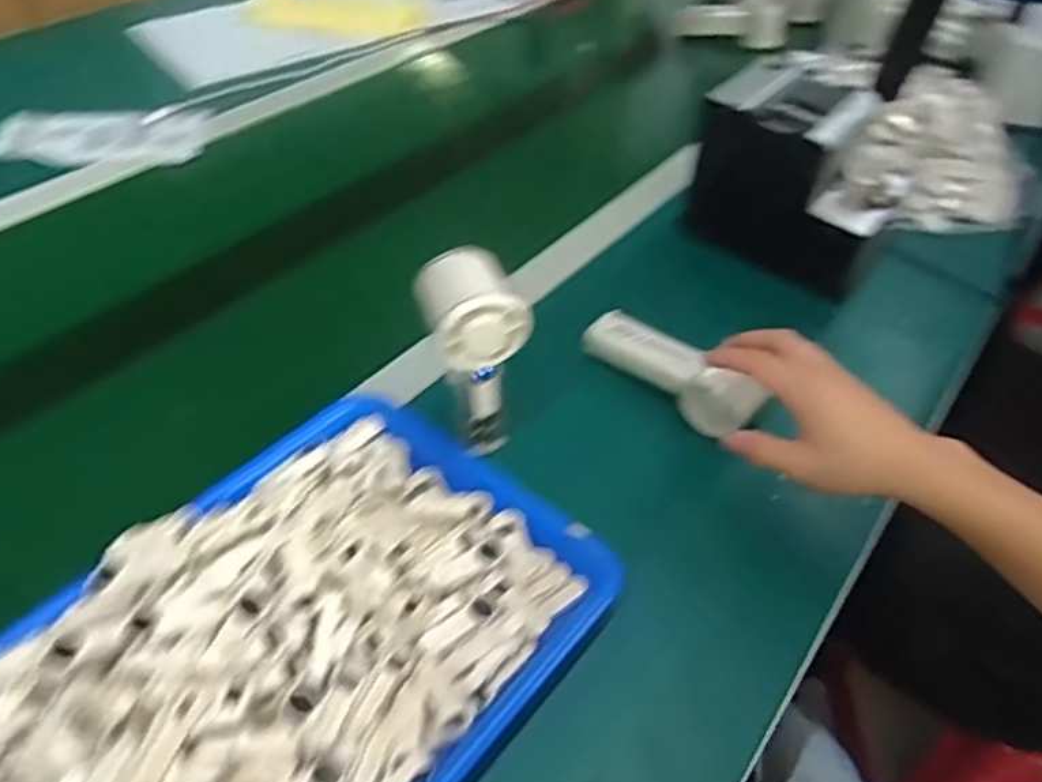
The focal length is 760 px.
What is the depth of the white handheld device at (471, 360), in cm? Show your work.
Edge pixels: (433, 258), (504, 443)
Real size ≈ 13.6 cm
Size in the image = √((504 - 433)² + (443 - 258)²) = 198 px
Distance = focal length × real size / size in the image = 760 × 13.6 / 198 = 52.2 cm
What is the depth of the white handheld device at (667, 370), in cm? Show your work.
Edge pixels: (586, 327), (752, 420)
Real size ≈ 15.1 cm
Size in the image = √((752 - 586)² + (420 - 327)²) = 190 px
Distance = focal length × real size / size in the image = 760 × 15.1 / 190 = 60.4 cm
